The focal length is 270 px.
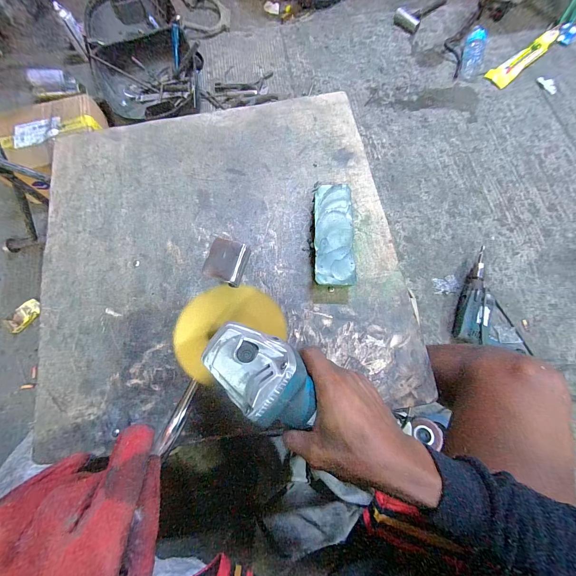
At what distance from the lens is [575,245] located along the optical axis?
948 mm

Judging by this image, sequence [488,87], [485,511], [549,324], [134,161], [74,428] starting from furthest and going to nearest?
[488,87], [549,324], [134,161], [74,428], [485,511]

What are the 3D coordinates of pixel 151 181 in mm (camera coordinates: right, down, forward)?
(-259, -201, 509)

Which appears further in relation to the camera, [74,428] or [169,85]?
[169,85]

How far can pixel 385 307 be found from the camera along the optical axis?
0.43 meters

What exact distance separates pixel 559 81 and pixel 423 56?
613 millimetres

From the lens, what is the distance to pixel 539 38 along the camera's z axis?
127.8cm

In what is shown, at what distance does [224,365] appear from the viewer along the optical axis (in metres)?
0.25

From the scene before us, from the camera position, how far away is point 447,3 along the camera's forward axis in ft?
4.53

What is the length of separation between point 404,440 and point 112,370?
0.41 metres

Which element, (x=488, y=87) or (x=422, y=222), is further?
(x=488, y=87)

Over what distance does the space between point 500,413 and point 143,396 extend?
1.576ft

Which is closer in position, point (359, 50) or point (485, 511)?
point (485, 511)

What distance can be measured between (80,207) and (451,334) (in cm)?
100.7

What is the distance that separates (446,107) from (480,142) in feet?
0.73

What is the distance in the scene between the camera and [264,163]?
51.0 cm

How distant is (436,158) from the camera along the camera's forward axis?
105.2 centimetres

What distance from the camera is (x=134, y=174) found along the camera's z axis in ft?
1.70

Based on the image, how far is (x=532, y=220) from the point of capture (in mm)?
969

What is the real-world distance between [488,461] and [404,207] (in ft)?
2.78

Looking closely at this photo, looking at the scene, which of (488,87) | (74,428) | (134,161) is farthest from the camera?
(488,87)

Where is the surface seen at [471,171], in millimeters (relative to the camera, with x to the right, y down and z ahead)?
(707, -449, 1034)

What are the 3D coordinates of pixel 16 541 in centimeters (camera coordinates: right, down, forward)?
(-17.1, 15.9, 16.9)
